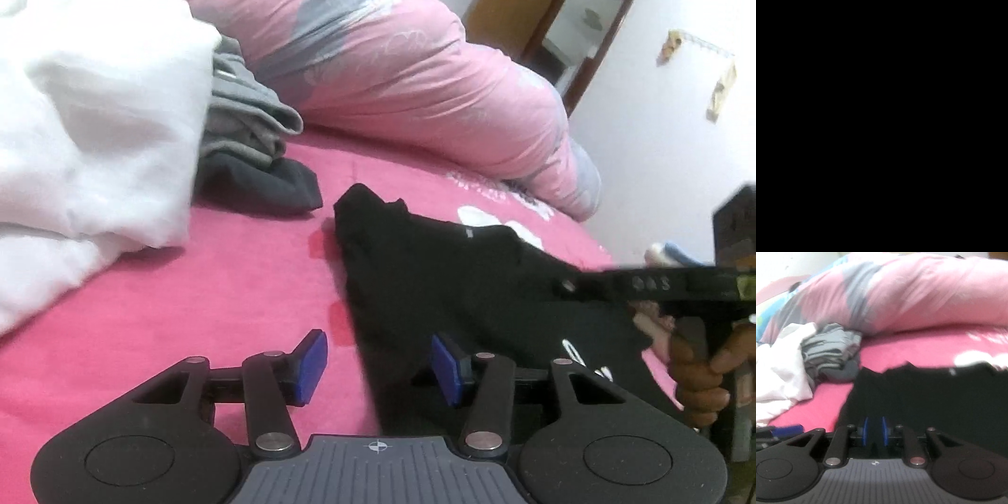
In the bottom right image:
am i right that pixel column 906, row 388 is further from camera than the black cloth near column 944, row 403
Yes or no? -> yes
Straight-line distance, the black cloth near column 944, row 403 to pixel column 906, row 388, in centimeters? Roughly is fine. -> 8 centimeters
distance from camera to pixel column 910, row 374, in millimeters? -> 297 millimeters
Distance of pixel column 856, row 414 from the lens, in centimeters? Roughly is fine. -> 24 centimeters
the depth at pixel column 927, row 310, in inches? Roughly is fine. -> 14 inches
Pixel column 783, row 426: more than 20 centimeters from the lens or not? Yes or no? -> yes
